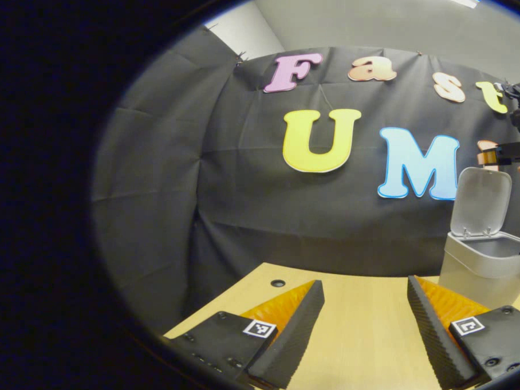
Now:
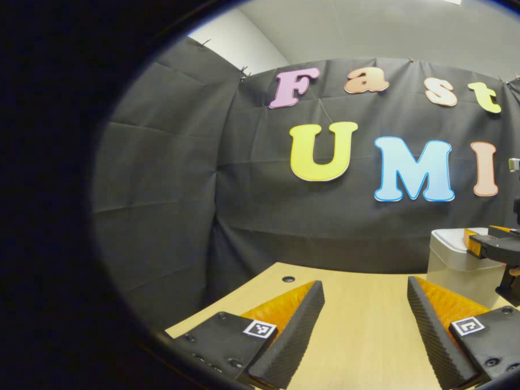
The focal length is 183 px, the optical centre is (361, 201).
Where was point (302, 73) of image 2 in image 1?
[303, 58]
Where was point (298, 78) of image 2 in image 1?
[298, 62]
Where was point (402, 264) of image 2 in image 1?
[403, 267]
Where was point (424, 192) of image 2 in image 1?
[430, 189]
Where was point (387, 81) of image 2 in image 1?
[394, 71]
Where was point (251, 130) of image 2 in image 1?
[241, 114]
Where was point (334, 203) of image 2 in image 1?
[331, 198]
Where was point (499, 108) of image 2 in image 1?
[505, 109]
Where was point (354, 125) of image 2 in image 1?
[357, 113]
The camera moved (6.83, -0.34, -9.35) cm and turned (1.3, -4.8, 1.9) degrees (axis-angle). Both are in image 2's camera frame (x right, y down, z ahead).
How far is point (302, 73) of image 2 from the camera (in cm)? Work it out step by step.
Match in image 1: (303, 58)
Lens distortion: too large to triangulate
Depth by eye ≈ 89.0 cm
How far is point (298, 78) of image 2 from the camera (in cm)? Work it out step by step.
Match in image 1: (298, 62)
Lens distortion: too large to triangulate
Depth by eye ≈ 89.4 cm
